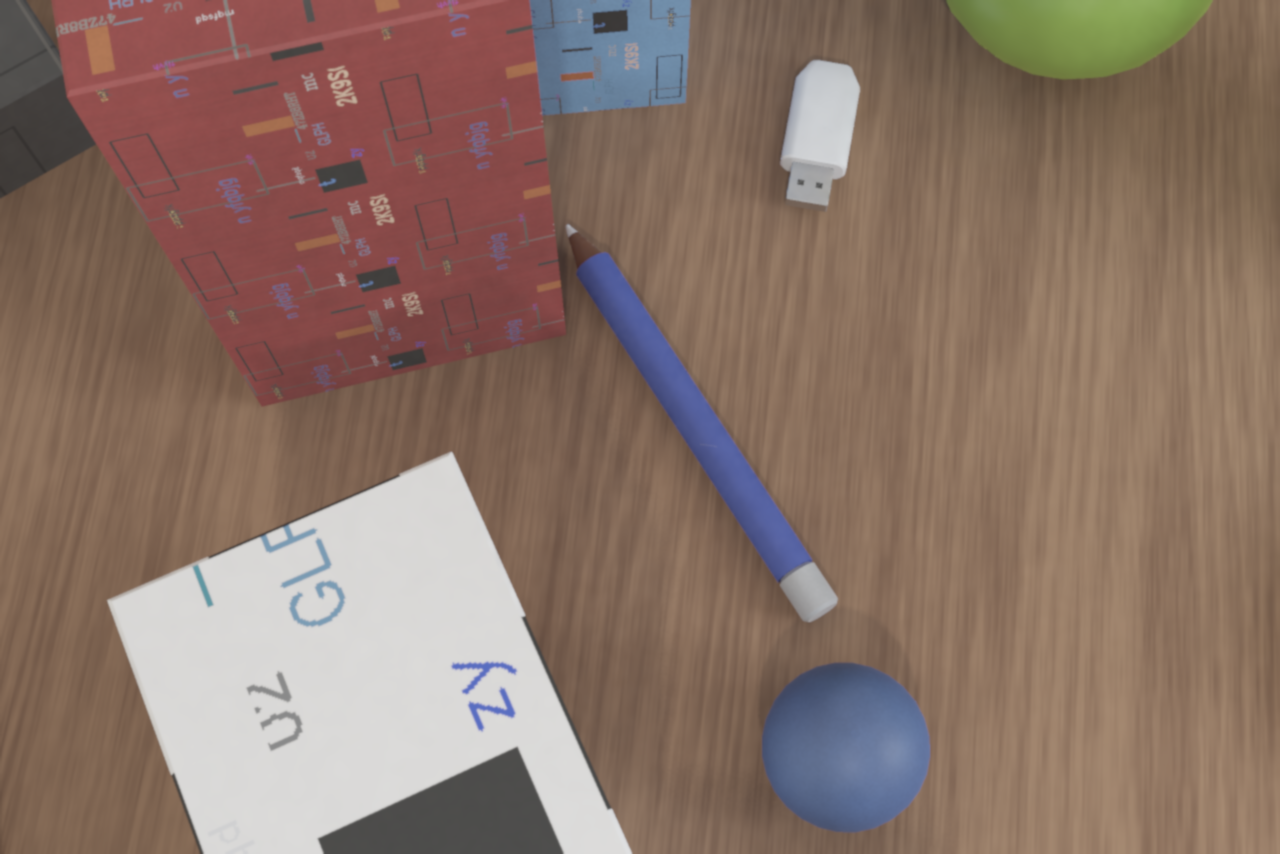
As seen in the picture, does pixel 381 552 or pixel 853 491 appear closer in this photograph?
pixel 381 552

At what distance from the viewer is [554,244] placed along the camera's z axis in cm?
41.1

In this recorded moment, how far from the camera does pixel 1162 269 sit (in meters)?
0.473

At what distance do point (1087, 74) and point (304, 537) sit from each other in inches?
10.94

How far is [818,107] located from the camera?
48.0cm

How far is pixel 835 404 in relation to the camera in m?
0.460

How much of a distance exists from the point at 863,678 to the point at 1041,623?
0.217ft

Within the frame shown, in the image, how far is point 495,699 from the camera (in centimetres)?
28.1

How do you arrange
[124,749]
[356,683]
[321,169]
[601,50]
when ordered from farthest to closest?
[601,50], [124,749], [321,169], [356,683]

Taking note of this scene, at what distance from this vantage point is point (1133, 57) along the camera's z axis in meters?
0.456

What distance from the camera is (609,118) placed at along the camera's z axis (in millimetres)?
489

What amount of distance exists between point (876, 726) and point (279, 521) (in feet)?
0.554

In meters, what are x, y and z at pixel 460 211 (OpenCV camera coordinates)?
(-0.041, -0.049, 0.382)

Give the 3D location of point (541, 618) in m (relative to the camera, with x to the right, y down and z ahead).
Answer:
(-0.026, 0.050, 0.440)

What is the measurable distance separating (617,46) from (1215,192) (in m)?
0.177

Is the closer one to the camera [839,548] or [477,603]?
[477,603]

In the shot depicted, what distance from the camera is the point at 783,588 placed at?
0.436 m
